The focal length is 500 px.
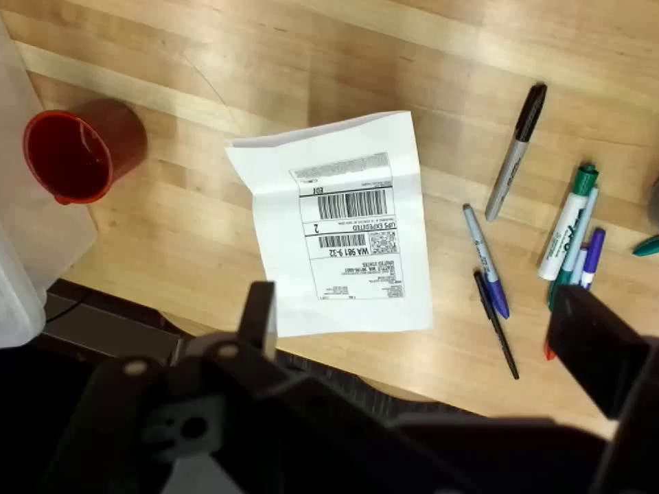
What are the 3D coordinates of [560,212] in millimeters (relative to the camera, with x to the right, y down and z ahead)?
(218, -33, 479)

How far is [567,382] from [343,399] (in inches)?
21.94

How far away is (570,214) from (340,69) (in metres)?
0.249

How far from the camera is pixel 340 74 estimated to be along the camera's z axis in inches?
18.15

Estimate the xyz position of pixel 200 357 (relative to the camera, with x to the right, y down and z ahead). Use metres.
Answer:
(-0.029, 0.025, 0.113)

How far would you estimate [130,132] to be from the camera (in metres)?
0.503

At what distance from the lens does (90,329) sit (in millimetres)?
1543

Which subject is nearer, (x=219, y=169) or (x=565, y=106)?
(x=565, y=106)

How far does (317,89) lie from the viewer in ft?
1.547

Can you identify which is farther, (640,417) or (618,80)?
(618,80)

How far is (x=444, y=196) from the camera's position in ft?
1.619

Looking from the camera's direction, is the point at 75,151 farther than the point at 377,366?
No

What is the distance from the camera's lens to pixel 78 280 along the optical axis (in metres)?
0.635

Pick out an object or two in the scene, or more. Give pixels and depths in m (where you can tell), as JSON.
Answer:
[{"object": "white paper", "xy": [341, 227], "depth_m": 0.441}, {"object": "red mug", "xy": [90, 150]}]

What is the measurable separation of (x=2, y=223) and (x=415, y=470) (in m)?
0.499

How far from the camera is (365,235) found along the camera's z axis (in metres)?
0.439

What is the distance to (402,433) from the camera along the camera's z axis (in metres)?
0.085

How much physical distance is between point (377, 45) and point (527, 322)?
0.321 m
